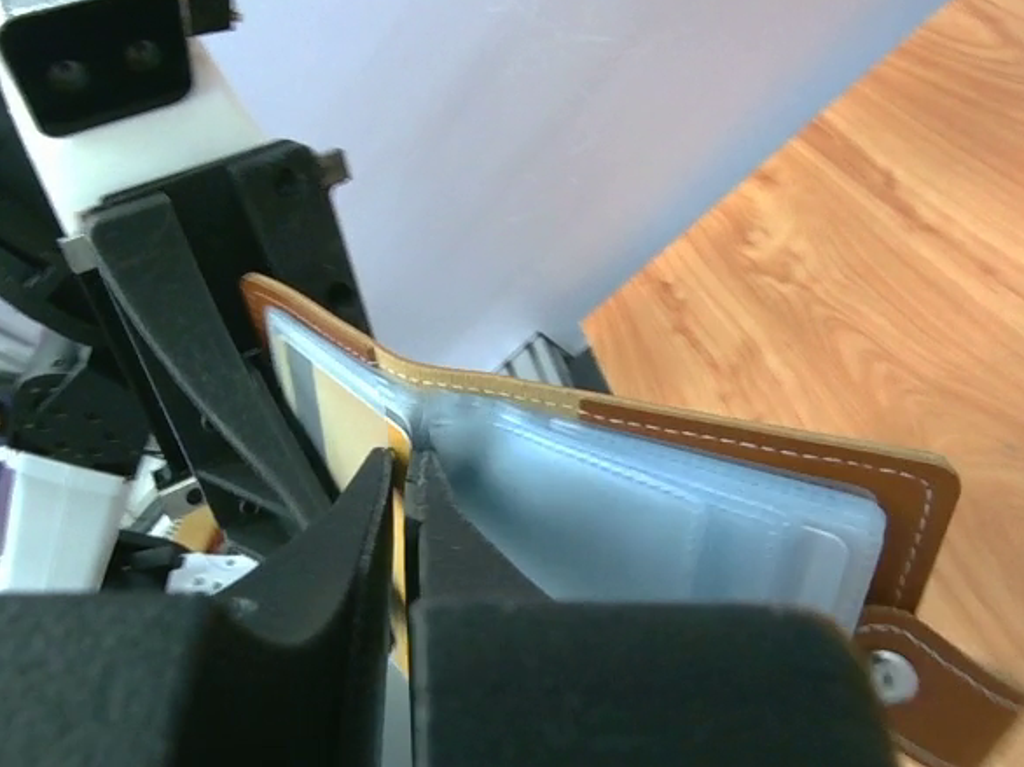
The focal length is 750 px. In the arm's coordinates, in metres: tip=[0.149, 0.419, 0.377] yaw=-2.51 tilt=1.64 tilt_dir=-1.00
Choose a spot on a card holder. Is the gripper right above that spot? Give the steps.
Card holder: at (954, 708)
Where the gripper would land: below the picture
Gap right in the picture ≈ 0.062 m
Gap up in the picture ≈ -0.048 m, ignoring height (the point only appears above the landing spot because of the viewpoint)
Picture right, in the arm's axes = (cos(yaw), sin(yaw)) = (cos(-2.51), sin(-2.51)) = (-0.807, -0.590)
Picture up, in the arm's axes = (-sin(yaw), cos(yaw)) = (0.590, -0.807)
Move = gap right · picture right + gap up · picture up = 0.062 · (-0.807, -0.590) + (-0.048) · (0.590, -0.807) = (-0.078, 0.002) m
New position = tip + move = (0.149, 0.419) + (-0.078, 0.002) = (0.071, 0.421) m
Distance to move = √((-0.078)² + 0.002²) = 0.078 m
Lined up (within 0.02 m)? 0.078 ≥ 0.02, so no
